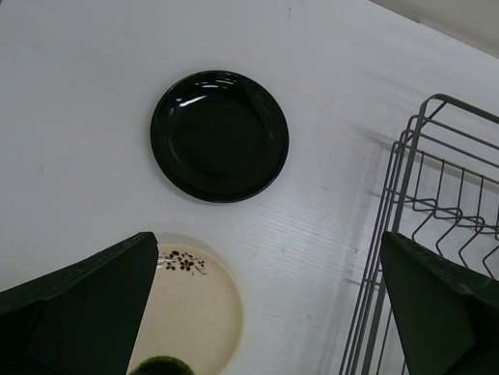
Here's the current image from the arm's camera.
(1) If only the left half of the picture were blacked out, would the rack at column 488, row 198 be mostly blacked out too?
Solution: no
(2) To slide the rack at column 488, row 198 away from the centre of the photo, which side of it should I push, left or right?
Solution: left
